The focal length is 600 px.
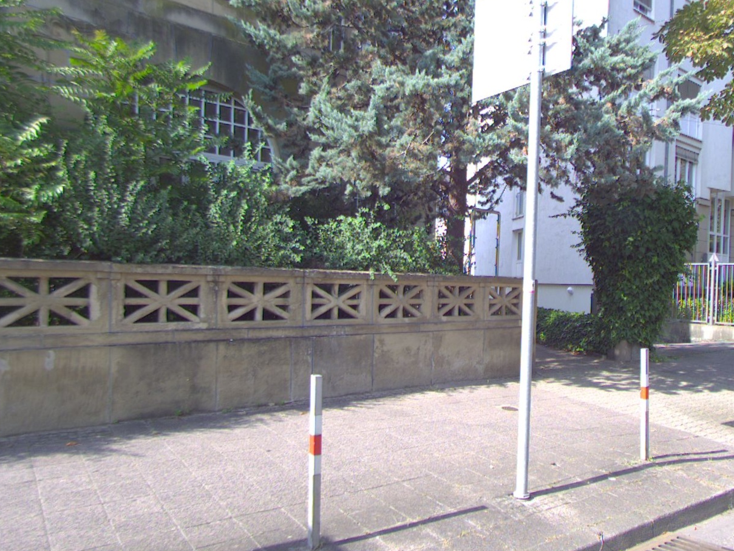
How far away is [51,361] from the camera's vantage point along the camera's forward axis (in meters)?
5.29

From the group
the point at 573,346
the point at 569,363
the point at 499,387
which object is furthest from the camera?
the point at 573,346

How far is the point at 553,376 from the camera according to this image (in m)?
8.53

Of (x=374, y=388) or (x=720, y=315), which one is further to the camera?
(x=720, y=315)

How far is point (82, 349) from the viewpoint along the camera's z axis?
5.42 m

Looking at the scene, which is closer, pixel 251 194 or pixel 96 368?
pixel 96 368

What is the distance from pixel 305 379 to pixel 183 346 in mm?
1351

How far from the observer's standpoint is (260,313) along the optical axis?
7157 millimetres

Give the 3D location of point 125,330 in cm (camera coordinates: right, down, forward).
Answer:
(-212, 47, 563)

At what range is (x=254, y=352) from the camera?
6273 millimetres

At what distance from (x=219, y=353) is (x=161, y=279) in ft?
2.83

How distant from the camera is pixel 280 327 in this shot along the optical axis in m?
6.45

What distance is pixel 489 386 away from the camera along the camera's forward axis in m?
7.62

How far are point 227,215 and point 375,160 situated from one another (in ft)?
5.67

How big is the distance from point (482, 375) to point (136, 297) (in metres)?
4.38

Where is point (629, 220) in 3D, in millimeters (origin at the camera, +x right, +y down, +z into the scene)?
(4437, -902, 9787)

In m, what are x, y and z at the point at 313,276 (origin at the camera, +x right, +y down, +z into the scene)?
(-0.56, 0.02, 6.68)

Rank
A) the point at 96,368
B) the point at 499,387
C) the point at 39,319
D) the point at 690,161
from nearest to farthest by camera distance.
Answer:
the point at 96,368, the point at 39,319, the point at 499,387, the point at 690,161

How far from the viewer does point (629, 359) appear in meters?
10.1

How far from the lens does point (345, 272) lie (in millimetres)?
6885

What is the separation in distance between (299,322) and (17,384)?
252 centimetres

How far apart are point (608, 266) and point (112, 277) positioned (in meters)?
7.96

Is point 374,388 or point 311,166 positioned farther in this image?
point 311,166
